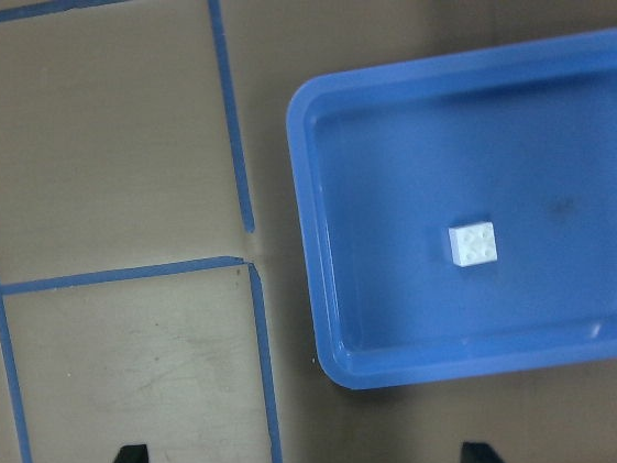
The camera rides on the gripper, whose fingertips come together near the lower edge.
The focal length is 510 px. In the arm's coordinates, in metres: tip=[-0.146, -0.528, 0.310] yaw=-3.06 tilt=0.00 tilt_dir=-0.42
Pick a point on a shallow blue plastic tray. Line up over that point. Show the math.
Shallow blue plastic tray: pixel (410, 151)
Spot straight below the gripper: (282, 292)
Error right in the picture ≈ 0.116 m
Error up in the picture ≈ 0.129 m
Picture right, in the arm's axes = (cos(yaw), sin(yaw)) = (cos(-3.06), sin(-3.06)) = (-0.997, -0.082)
Picture up, in the arm's axes = (-sin(yaw), cos(yaw)) = (0.082, -0.997)
Move = error right × picture right + error up × picture up = 0.116 × (-0.997, -0.082) + 0.129 × (0.082, -0.997) = (-0.105, -0.138) m
Goal = tip + move = (-0.146, -0.528) + (-0.105, -0.138) = (-0.251, -0.666) m
Length of the move = √((-0.105)² + (-0.138)²) = 0.173 m
Lined up before moving (within 0.02 m)? 0.173 ≥ 0.02, so no
